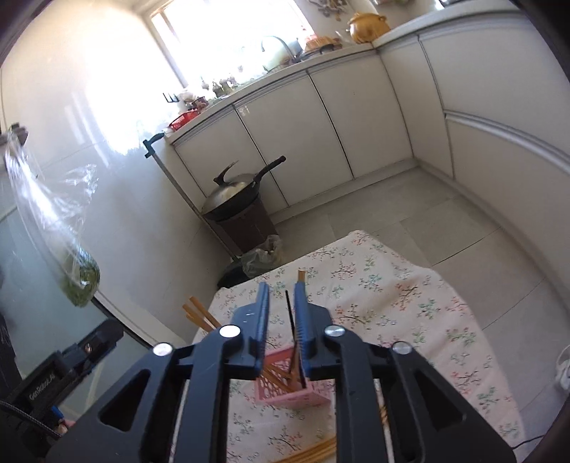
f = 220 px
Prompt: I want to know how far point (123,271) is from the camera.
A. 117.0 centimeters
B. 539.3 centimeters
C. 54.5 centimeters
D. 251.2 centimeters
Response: C

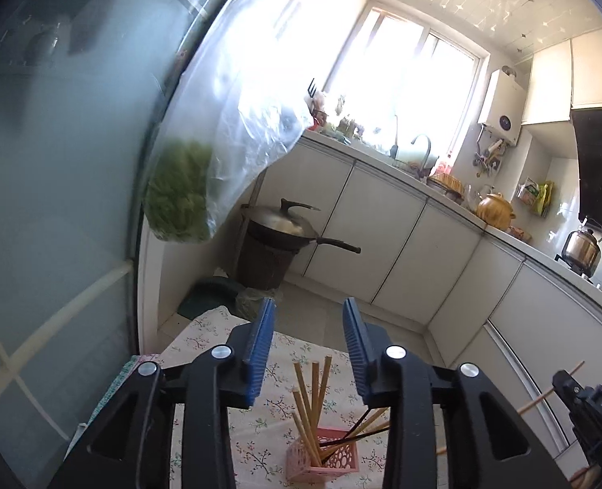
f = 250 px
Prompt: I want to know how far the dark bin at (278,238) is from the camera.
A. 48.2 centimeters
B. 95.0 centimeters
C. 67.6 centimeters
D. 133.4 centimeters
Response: B

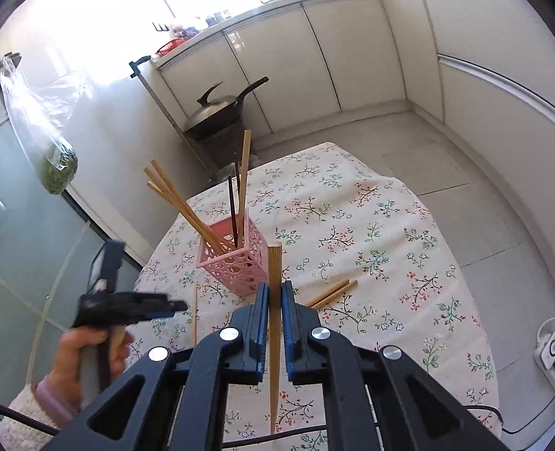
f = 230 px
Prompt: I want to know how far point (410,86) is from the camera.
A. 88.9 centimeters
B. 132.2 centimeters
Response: A

